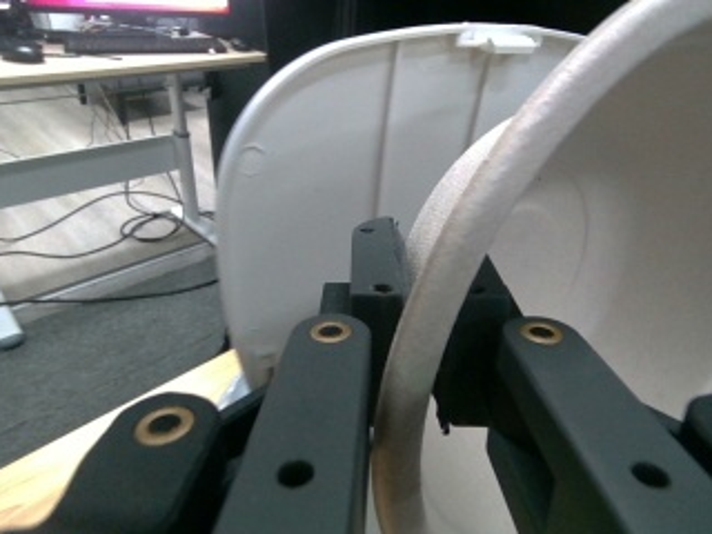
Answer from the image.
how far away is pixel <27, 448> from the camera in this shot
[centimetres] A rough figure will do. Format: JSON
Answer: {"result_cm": 114}
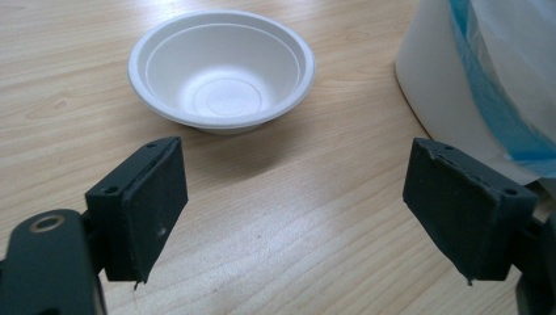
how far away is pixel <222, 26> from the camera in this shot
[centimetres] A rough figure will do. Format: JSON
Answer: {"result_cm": 24}
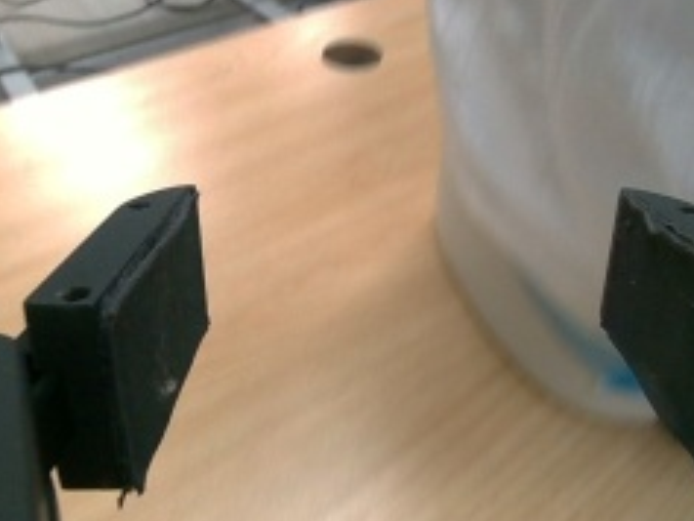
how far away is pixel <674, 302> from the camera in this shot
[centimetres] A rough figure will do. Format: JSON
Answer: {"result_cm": 9}
